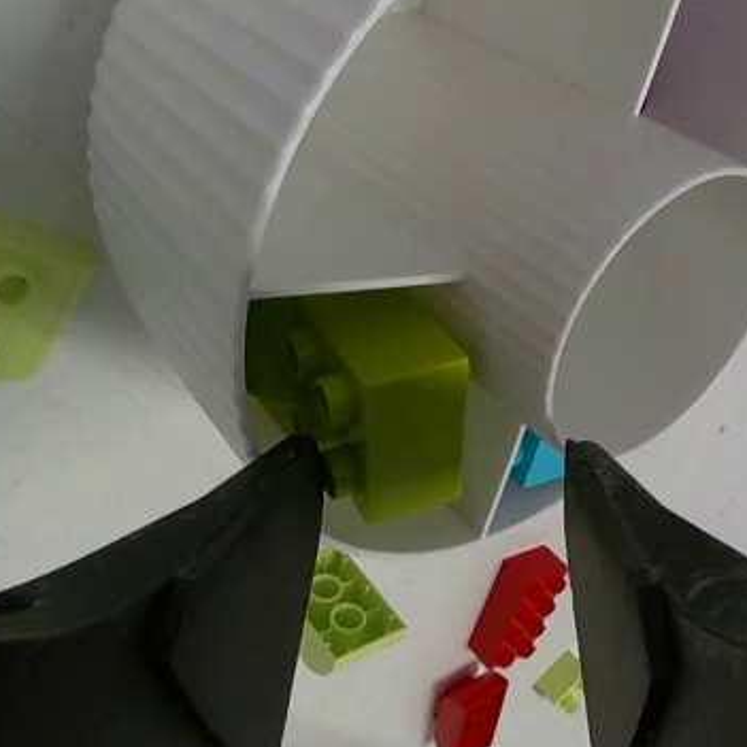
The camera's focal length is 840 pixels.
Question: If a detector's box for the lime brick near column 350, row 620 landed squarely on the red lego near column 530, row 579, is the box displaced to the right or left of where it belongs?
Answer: Right.

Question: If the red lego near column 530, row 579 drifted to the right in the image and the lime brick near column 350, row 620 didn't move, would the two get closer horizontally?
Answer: No.

